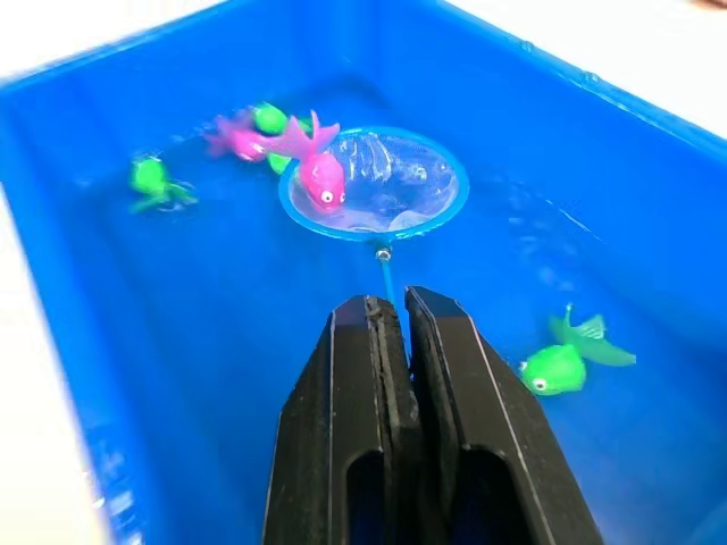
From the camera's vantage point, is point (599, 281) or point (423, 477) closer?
point (423, 477)

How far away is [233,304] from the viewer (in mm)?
190

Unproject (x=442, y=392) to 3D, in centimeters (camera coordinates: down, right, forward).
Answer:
(1.8, 1.1, 6.4)

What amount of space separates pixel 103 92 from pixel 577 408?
0.25 m

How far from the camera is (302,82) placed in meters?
0.26

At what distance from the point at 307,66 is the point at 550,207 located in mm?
158

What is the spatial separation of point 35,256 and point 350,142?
4.91 inches

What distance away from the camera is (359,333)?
7.3 centimetres

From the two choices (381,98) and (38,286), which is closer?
(38,286)

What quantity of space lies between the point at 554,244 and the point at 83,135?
0.753 feet

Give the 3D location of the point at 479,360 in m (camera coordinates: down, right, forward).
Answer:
(0.014, 0.018, 0.068)

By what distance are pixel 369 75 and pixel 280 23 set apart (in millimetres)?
61

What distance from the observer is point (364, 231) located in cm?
17.9

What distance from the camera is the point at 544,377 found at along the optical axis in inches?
6.15

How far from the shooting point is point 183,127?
239 mm

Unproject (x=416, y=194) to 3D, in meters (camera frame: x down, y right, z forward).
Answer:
(-0.031, 0.022, 0.186)

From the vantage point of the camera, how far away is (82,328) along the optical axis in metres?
0.12

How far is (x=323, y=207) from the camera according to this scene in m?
0.19

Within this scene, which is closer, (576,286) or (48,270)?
(48,270)

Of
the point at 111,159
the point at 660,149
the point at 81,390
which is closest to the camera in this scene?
the point at 81,390

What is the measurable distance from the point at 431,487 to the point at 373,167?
0.502 ft

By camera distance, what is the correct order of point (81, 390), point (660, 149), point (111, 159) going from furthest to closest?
1. point (111, 159)
2. point (660, 149)
3. point (81, 390)

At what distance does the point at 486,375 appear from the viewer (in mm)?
65
